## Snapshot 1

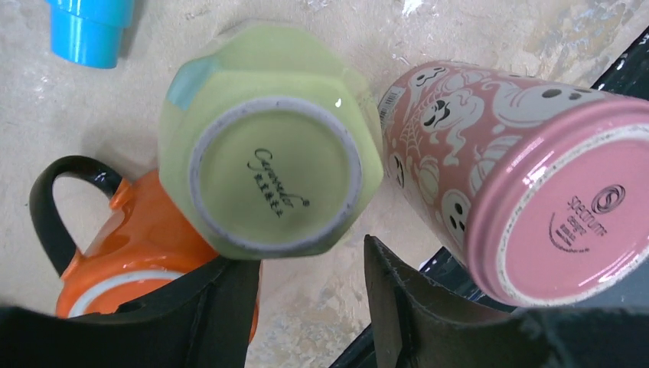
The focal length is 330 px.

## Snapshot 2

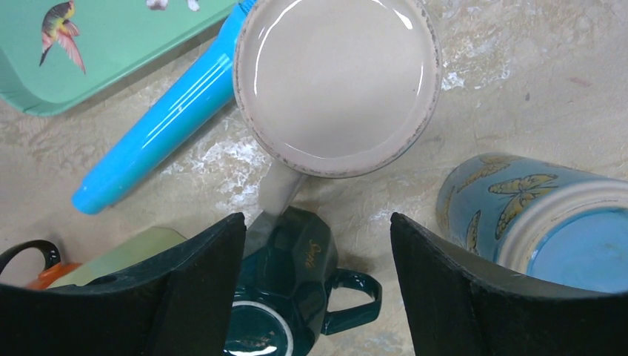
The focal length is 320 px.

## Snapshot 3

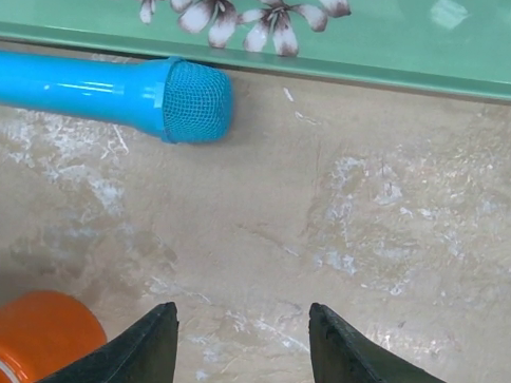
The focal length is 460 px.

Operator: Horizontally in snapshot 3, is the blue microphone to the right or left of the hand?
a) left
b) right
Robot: a
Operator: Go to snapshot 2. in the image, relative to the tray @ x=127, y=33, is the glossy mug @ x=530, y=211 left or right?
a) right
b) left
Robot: a
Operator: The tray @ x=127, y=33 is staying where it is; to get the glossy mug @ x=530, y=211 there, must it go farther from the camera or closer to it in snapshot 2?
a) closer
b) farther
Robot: b
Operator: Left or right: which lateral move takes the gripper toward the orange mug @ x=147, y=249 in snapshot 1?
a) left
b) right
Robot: a
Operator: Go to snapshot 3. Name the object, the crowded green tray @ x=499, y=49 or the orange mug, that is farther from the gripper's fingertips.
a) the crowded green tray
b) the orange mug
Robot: a
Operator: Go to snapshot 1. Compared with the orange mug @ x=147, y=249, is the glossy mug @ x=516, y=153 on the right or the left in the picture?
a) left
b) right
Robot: b
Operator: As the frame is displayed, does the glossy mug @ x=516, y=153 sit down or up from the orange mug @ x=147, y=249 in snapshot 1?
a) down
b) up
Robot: b
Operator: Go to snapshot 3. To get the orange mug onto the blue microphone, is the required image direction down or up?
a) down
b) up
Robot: b
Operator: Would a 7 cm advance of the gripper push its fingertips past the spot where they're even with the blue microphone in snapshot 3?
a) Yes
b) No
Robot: b
